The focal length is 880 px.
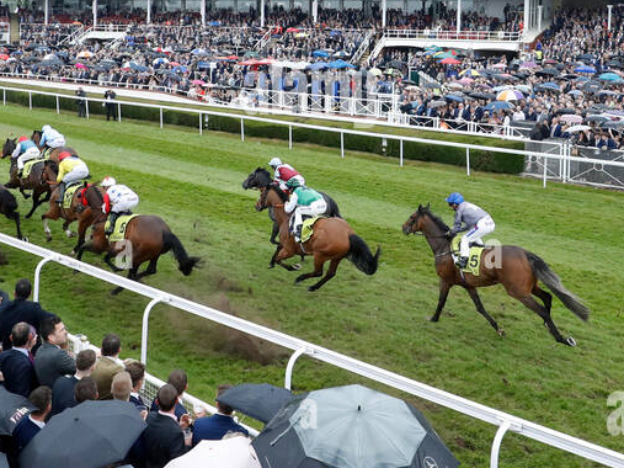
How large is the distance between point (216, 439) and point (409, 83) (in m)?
26.4

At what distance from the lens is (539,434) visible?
170 inches

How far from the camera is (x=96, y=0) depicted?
4981 centimetres

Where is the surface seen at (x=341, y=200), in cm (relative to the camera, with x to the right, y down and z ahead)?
(50, -59, 1500)

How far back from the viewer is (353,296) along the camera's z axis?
1005 centimetres

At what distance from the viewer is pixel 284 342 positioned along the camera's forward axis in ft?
18.8

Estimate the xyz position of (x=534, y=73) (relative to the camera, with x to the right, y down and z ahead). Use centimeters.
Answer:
(718, -521, 2815)

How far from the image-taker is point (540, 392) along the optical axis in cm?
770

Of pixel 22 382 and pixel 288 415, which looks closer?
pixel 288 415

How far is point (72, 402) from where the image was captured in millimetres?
5210

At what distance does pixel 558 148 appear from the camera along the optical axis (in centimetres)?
1679

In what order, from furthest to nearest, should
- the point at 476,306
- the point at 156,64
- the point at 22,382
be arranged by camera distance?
the point at 156,64
the point at 476,306
the point at 22,382

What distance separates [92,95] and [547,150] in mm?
15196

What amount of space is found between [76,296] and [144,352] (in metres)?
3.64

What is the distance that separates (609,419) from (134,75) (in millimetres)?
26102

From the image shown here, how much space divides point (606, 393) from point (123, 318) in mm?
4715

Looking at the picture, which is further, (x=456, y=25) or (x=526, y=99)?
(x=456, y=25)

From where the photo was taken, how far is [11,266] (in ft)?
34.9

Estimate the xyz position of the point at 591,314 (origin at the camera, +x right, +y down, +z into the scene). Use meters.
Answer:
(3.07, 0.87, 9.83)

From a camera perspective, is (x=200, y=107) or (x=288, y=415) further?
(x=200, y=107)

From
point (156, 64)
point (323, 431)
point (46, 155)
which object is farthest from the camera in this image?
point (156, 64)

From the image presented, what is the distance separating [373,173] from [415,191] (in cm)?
159

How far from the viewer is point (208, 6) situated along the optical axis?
48112mm
